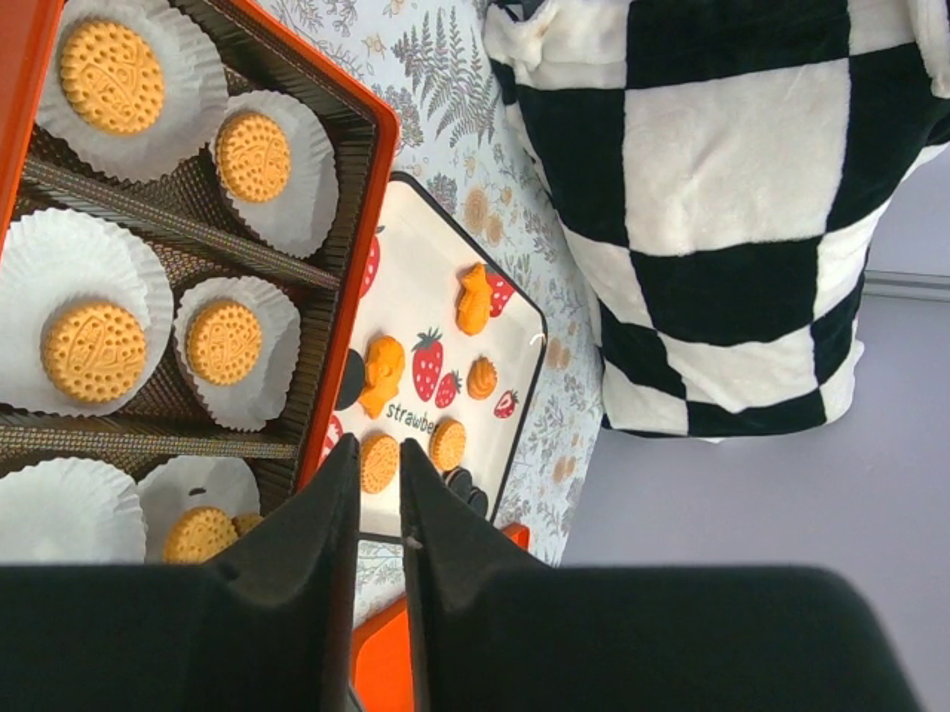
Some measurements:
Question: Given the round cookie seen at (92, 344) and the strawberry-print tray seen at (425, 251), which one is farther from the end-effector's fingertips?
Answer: the strawberry-print tray

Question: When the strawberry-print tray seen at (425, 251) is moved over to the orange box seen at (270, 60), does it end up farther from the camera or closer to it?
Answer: closer

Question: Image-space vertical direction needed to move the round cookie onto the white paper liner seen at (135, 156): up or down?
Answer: up

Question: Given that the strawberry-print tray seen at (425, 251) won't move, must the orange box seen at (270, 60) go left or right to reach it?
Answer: right

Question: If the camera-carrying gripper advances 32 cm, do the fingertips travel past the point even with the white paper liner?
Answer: yes

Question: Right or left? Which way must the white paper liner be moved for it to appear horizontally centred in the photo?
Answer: right

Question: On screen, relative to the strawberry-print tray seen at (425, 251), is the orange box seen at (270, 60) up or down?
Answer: up

